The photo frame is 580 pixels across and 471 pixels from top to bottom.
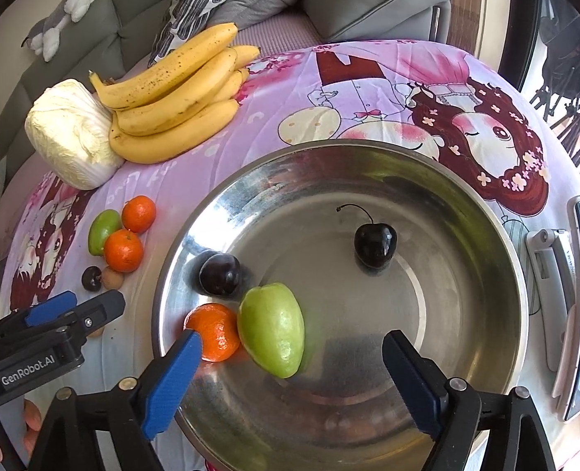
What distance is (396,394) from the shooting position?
11.8 centimetres

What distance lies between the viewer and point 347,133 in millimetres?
205

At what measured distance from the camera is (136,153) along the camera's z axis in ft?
0.823

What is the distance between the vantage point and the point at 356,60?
278 millimetres

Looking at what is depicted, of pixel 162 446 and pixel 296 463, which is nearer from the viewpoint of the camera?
pixel 296 463

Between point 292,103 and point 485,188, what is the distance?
0.209 m

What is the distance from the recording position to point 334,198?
183 mm

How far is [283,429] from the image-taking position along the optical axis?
12.2cm

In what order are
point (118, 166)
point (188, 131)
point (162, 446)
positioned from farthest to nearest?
1. point (118, 166)
2. point (188, 131)
3. point (162, 446)

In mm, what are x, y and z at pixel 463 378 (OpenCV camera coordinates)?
(105, 82, 107)

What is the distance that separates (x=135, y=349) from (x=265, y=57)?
439 millimetres

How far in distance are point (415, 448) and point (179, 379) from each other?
0.132 metres

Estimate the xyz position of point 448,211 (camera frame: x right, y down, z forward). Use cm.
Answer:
(10.5, -1.8, 14.4)

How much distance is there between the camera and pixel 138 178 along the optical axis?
0.261 metres

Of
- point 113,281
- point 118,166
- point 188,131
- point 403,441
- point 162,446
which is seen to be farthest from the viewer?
point 118,166

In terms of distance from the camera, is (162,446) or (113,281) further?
(113,281)

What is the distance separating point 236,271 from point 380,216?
0.346 feet

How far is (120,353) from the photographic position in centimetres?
16.7

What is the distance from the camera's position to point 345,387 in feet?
0.420

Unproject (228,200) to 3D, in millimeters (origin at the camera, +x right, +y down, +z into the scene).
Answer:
(-44, -26, 179)

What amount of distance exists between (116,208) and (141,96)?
13.4 centimetres

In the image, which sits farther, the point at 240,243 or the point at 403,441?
the point at 240,243

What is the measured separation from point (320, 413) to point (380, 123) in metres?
0.233
